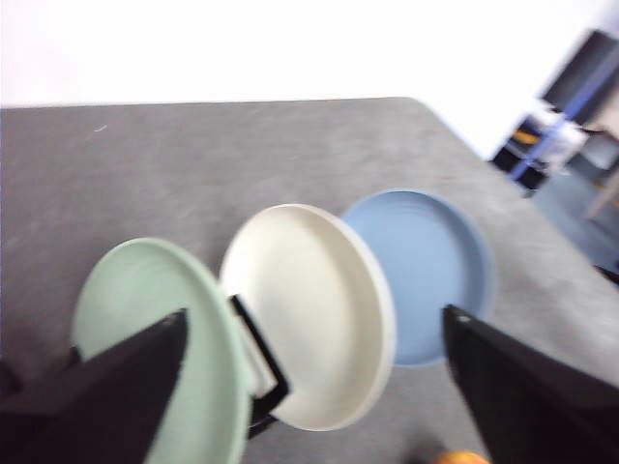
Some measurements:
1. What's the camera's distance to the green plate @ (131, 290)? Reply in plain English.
The z-distance from the camera to the green plate @ (131, 290) is 0.365 meters.
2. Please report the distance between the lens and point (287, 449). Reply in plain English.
From the lens, point (287, 449) is about 0.426 meters away.
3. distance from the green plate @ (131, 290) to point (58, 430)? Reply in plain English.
The actual distance between the green plate @ (131, 290) and point (58, 430) is close to 0.309 meters.
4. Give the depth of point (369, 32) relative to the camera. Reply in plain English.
From the lens, point (369, 32) is about 0.817 meters away.
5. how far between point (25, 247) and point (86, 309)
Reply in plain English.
A straight line from point (25, 247) to point (86, 309) would be 0.142 meters long.
